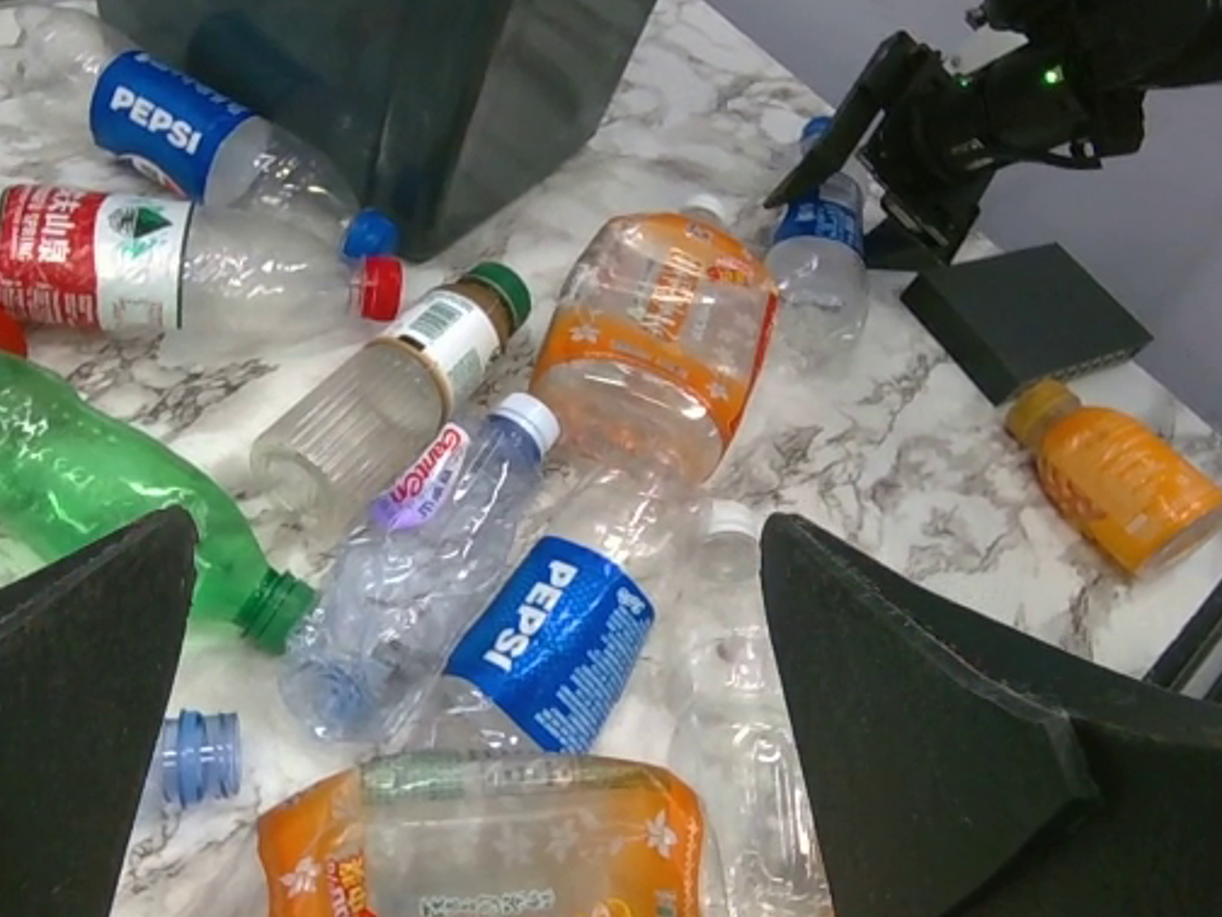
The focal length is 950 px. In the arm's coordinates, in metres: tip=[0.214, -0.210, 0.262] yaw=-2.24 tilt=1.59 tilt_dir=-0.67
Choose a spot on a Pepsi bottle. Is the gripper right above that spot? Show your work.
Pepsi bottle: at (549, 648)
Where the gripper would land: (335, 865)
Error right in the picture: about 0.073 m
Error up in the picture: about 0.090 m
Picture right, in the arm's axes = (cos(yaw), sin(yaw)) = (cos(-2.24), sin(-2.24)) = (-0.620, -0.784)
Picture up, in the arm's axes = (-sin(yaw), cos(yaw)) = (0.784, -0.620)
Move = error right * picture right + error up * picture up = 0.073 * (-0.620, -0.784) + 0.090 * (0.784, -0.620) = (0.025, -0.113) m
Goal = tip + move = (0.214, -0.210) + (0.025, -0.113) = (0.239, -0.323) m
Length of the move = sqrt(0.025^2 + (-0.113)^2) = 0.116 m
Lined up (within 0.02 m)? 0.116 >= 0.02, so no
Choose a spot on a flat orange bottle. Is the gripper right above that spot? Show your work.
Flat orange bottle: at (490, 876)
Where the gripper would land: (335, 865)
Error right in the picture: about 0.049 m
Error up in the picture: about 0.001 m
Picture right, in the arm's axes = (cos(yaw), sin(yaw)) = (cos(-2.24), sin(-2.24)) = (-0.620, -0.784)
Picture up, in the arm's axes = (-sin(yaw), cos(yaw)) = (0.784, -0.620)
Move = error right * picture right + error up * picture up = 0.049 * (-0.620, -0.784) + 0.001 * (0.784, -0.620) = (-0.030, -0.039) m
Goal = tip + move = (0.214, -0.210) + (-0.030, -0.039) = (0.184, -0.249) m
Length of the move = sqrt((-0.030)^2 + (-0.039)^2) = 0.049 m
Lined up (within 0.02 m)? 0.049 >= 0.02, so no
